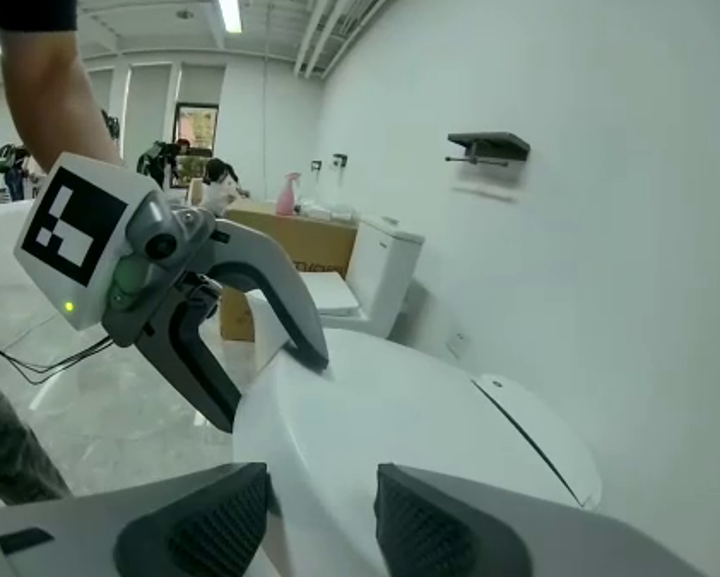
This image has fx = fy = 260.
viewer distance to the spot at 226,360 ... 1111 millimeters
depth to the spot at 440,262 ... 1039 millimeters
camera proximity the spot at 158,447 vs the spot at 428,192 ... the spot at 158,447
